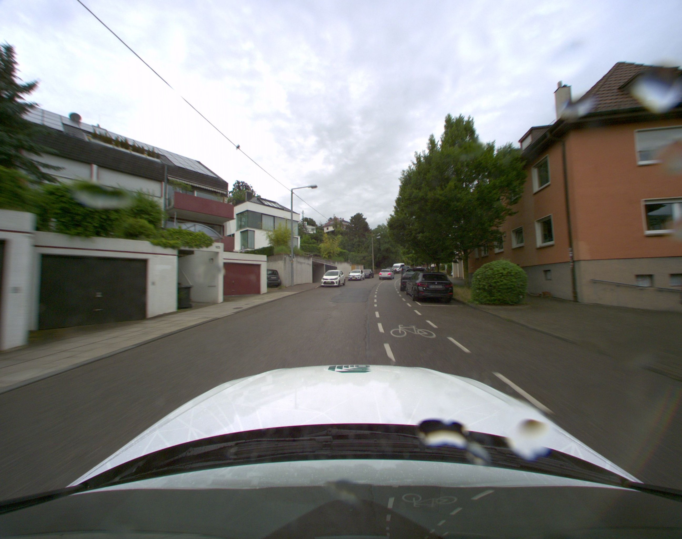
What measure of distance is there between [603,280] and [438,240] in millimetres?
10223

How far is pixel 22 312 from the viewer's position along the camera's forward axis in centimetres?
538

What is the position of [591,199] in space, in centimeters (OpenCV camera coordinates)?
(1030, -283, 1069)

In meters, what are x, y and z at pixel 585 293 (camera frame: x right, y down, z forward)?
(9.87, 1.05, 10.52)

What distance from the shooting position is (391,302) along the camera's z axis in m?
12.2

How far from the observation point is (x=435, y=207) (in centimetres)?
1270

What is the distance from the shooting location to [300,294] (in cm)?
1611

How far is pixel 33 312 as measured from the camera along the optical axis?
5617mm

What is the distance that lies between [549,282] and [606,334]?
8108 millimetres

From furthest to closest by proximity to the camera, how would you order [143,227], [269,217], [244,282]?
[269,217] > [244,282] > [143,227]

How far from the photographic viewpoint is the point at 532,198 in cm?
1379

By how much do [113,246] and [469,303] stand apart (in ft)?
44.7

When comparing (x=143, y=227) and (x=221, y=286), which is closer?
(x=143, y=227)

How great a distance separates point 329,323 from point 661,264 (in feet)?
44.2

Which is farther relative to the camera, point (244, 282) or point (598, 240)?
point (244, 282)

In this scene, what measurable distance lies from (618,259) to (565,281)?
1.90m

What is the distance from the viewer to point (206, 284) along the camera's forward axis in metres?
13.4

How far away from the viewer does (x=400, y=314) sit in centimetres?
884

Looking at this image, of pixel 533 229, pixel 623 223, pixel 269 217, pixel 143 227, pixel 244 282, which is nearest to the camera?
pixel 143 227

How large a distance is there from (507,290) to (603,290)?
12.9ft

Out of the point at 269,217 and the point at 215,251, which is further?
the point at 269,217

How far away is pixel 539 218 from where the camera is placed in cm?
1326

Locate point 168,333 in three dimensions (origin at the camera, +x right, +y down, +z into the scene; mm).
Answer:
(-4258, 1561, 6141)
